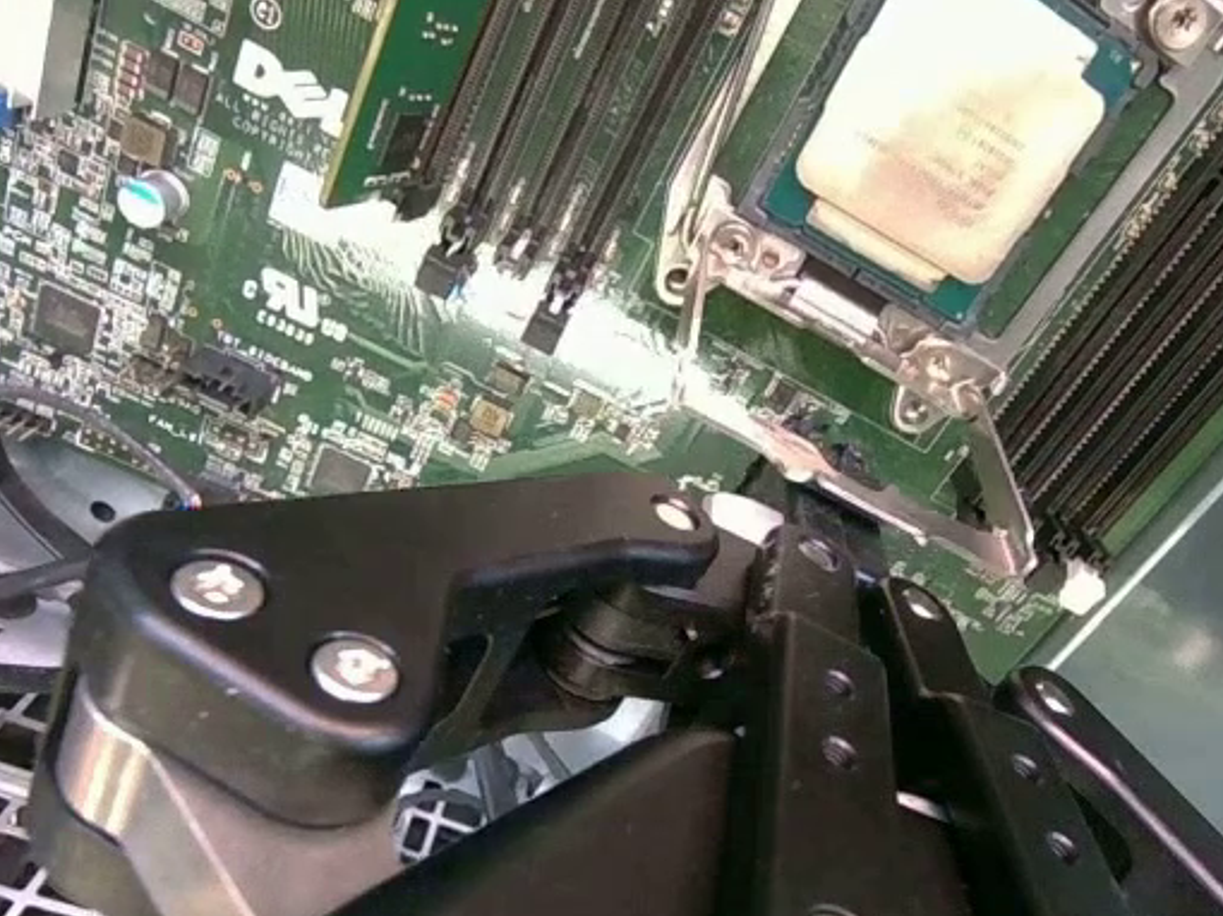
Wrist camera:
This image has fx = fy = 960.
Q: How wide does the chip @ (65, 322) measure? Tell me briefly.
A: Probably around 0.012 m.
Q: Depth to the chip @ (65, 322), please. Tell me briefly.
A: About 0.186 m.
